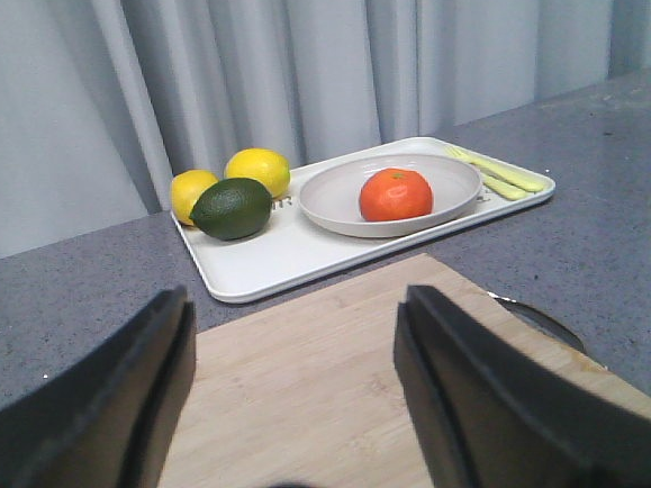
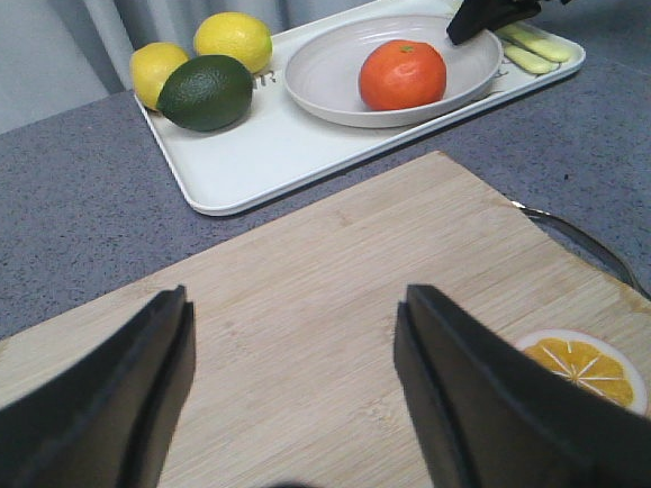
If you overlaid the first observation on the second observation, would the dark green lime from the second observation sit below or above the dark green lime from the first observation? Above
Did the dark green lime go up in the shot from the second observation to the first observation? No
